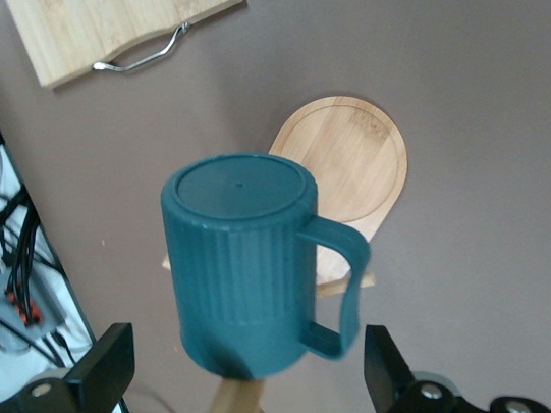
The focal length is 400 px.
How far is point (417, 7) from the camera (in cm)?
37.7
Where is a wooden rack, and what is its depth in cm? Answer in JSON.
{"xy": [345, 153], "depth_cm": 40.4}
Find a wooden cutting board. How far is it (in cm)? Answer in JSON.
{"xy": [108, 11], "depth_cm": 40.5}
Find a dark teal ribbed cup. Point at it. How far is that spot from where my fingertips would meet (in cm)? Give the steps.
Where the fingertips would meet: pixel (248, 348), depth ≈ 16.4 cm
Dark teal ribbed cup: pixel (245, 266), depth ≈ 17.5 cm
Forward = object depth - fingertip depth = 17.5 - 16.4 = 1.1 cm
Right of the fingertips ≈ -0.2 cm
Down from the fingertips ≈ -3.2 cm
Distance = √(forward² + right² + down²) = √(1.1² + (-0.2)² + (-3.2)²) = 3.4 cm
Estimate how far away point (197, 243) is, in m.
0.17
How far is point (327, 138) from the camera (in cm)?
40.4
